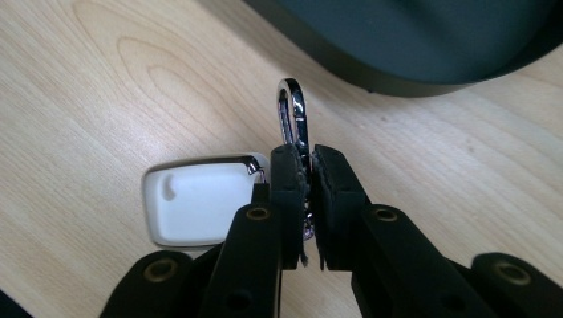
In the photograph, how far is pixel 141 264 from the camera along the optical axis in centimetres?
5.9

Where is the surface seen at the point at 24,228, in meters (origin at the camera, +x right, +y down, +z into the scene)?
(-0.135, 0.037, 0.150)

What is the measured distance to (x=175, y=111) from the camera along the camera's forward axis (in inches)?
5.91

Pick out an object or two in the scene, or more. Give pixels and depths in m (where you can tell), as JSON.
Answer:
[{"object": "small white rounded-rectangle tag", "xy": [199, 199], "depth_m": 0.148}, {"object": "silver carabiner clip", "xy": [294, 115]}]

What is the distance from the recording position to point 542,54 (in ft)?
0.44

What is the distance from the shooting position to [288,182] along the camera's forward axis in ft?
0.27

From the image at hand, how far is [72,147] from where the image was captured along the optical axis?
0.493 feet

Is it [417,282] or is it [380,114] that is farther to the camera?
[380,114]

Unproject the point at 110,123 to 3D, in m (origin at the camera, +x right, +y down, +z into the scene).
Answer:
(-0.089, -0.018, 0.150)

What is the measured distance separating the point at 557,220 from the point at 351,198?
14.3 cm

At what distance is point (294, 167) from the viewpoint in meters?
0.09

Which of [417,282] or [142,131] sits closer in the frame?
[417,282]

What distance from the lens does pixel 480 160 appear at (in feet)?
0.48

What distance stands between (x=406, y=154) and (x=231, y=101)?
0.09 meters

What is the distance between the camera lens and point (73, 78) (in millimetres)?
150

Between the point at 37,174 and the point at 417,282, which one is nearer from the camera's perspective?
the point at 417,282

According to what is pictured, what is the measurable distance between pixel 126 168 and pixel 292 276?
0.10m

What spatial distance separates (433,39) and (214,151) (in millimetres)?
128
